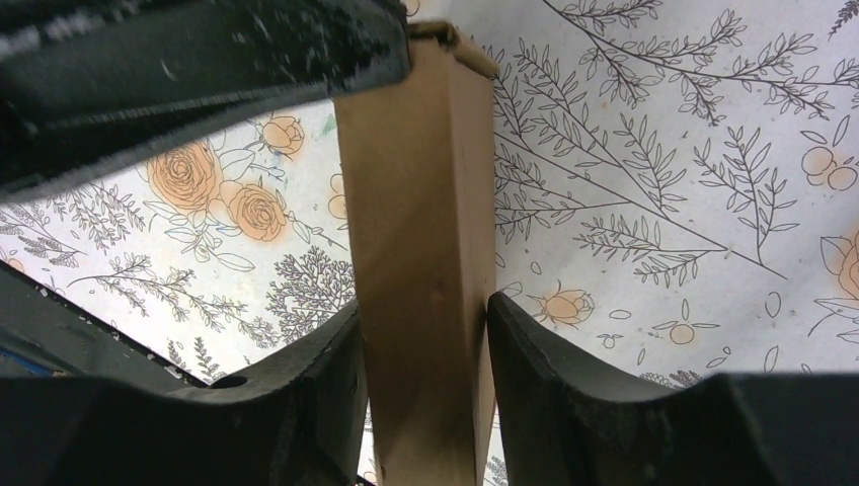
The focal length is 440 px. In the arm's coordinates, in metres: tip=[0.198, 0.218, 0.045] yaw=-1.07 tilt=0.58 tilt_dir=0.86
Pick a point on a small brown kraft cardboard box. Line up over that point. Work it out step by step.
Small brown kraft cardboard box: pixel (415, 124)
Where the gripper would land: (431, 301)
Gap right in the picture ≈ 0.007 m (measured in the arm's xy plane; from this camera angle, the point appears left of the landing spot)
Gap up in the picture ≈ 0.060 m
Picture right, in the arm's axes = (cos(yaw), sin(yaw)) = (cos(-1.07), sin(-1.07)) = (0.480, -0.877)
Picture up, in the arm's axes = (-sin(yaw), cos(yaw)) = (0.877, 0.480)
Move = gap right × picture right + gap up × picture up = 0.007 × (0.480, -0.877) + 0.060 × (0.877, 0.480) = (0.056, 0.023) m
New position = tip + move = (0.198, 0.218) + (0.056, 0.023) = (0.254, 0.241) m
Length of the move = √(0.056² + 0.023²) = 0.061 m
Lined up already (within 0.02 m)? 0.061 ≥ 0.02, so no
